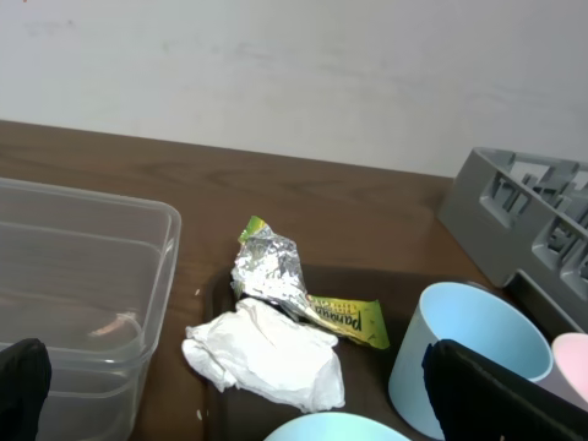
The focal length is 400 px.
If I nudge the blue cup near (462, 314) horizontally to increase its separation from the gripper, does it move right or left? right
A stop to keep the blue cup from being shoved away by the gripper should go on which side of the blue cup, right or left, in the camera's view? right
